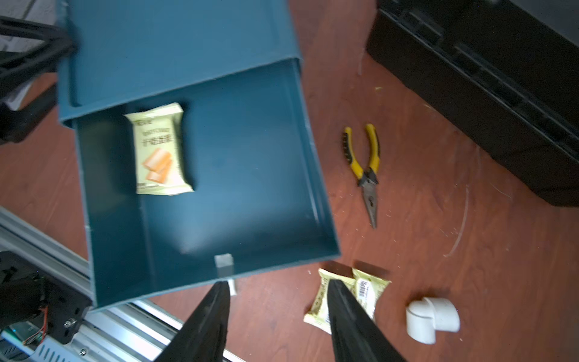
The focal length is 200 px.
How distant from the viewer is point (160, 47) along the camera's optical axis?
160 millimetres

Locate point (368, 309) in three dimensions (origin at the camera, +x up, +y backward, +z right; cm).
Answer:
(-18.2, -30.2, 12.9)

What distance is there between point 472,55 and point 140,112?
0.381m

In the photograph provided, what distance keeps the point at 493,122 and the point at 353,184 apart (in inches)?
7.99

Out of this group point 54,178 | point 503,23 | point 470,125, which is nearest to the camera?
point 503,23

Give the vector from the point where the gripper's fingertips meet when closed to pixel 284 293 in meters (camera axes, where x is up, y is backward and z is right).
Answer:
(-0.124, -0.236, 0.003)

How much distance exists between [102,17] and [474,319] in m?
0.576

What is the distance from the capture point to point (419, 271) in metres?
0.326

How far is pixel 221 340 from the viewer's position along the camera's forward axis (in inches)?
3.41

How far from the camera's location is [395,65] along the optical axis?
34.2 centimetres

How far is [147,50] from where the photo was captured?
16.1 centimetres

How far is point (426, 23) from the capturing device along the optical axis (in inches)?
10.07

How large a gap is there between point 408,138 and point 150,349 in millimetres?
547

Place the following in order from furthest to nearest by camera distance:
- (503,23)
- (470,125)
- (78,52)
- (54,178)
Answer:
(54,178), (470,125), (503,23), (78,52)

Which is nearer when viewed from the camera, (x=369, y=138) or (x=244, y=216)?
(x=244, y=216)

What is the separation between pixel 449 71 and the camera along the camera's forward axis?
0.902 ft

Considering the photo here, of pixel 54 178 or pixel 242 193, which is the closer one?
pixel 242 193

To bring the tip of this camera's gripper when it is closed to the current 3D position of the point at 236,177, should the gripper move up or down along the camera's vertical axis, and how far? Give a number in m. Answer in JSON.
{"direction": "up", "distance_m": 0.052}

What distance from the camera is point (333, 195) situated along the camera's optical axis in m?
0.350

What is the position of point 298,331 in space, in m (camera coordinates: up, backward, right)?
(-0.227, -0.322, 0.026)

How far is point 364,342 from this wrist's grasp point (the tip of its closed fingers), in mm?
45

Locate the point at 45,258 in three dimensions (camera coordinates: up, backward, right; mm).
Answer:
(-135, -365, -427)

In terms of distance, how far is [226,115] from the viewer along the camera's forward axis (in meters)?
0.206

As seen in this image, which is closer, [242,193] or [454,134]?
[242,193]

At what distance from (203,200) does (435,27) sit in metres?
0.339

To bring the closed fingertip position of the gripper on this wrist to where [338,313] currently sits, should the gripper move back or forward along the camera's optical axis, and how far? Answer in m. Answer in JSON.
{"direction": "back", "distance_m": 0.021}

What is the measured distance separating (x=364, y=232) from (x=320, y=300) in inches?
4.85
